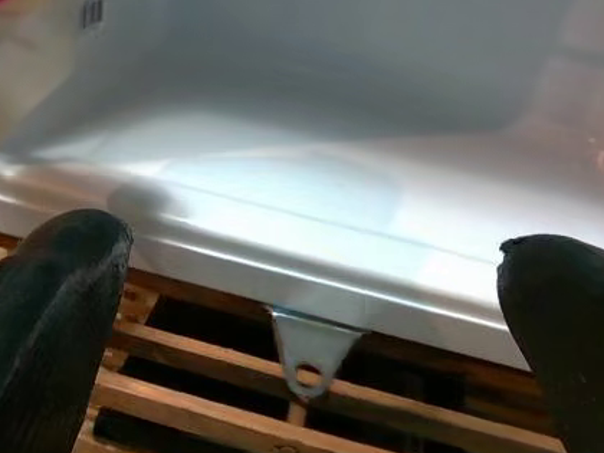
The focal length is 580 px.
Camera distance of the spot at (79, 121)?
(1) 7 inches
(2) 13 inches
2
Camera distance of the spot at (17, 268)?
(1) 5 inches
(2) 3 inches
2
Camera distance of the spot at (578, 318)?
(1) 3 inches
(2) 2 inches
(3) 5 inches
1
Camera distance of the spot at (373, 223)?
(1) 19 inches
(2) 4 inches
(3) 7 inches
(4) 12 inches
4
